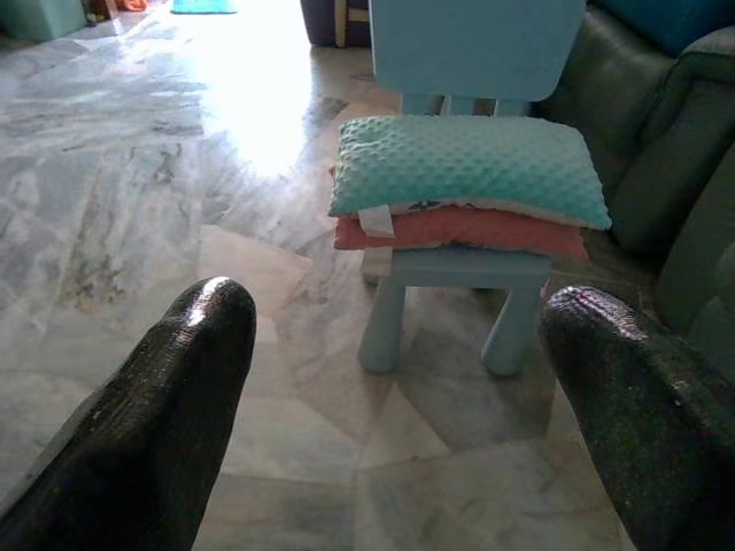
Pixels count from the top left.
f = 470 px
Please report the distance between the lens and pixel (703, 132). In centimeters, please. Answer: That's 97.9 centimeters.
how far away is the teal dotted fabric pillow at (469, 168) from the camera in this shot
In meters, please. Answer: Around 0.718 meters.
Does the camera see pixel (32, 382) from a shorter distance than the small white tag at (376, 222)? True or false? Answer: false
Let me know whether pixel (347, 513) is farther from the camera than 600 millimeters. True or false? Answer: true
